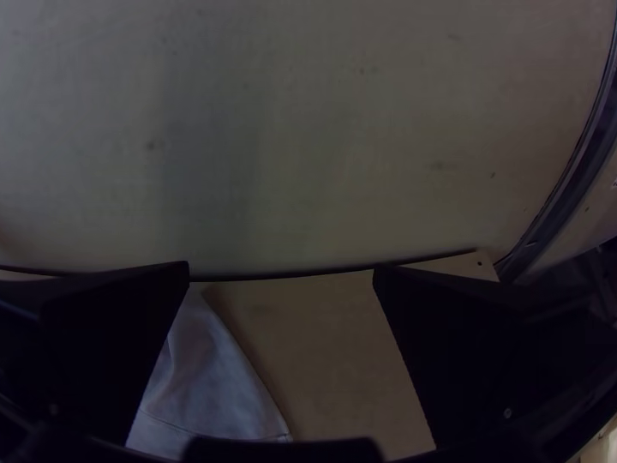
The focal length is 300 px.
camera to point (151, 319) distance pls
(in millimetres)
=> It's roughly 76 mm from the lens.
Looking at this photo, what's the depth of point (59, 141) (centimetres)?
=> About 18.6 cm from the camera.
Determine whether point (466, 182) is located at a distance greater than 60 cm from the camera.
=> no
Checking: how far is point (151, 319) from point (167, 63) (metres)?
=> It's about 0.170 m.
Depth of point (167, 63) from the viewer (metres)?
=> 0.159 m.
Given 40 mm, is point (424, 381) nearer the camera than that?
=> no
